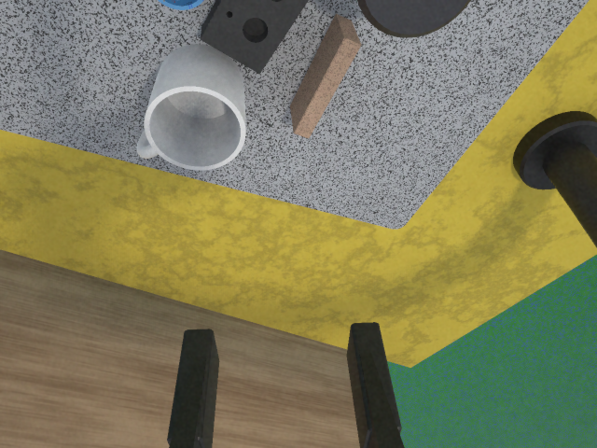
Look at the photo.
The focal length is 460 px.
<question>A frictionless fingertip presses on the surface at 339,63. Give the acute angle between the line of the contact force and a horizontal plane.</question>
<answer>89 deg</answer>
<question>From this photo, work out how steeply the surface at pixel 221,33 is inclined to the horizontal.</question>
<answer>0 deg</answer>
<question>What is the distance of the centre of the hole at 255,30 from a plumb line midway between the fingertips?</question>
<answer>2.8 centimetres</answer>
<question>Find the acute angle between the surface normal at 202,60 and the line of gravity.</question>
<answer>89 deg</answer>
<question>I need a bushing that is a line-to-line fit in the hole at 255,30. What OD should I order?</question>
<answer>1.9 centimetres</answer>
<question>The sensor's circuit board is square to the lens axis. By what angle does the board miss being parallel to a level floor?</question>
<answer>46 deg</answer>
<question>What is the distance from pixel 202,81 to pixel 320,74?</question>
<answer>9.5 centimetres</answer>
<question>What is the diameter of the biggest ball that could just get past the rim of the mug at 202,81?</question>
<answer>6.9 centimetres</answer>
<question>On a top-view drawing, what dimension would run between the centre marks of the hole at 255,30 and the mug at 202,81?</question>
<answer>7.6 centimetres</answer>
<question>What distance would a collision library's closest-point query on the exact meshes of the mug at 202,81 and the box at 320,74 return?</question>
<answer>4.3 centimetres</answer>
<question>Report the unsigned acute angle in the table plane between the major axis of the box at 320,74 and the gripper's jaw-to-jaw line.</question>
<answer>66 deg</answer>
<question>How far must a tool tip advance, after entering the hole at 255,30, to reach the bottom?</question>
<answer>1.3 centimetres</answer>
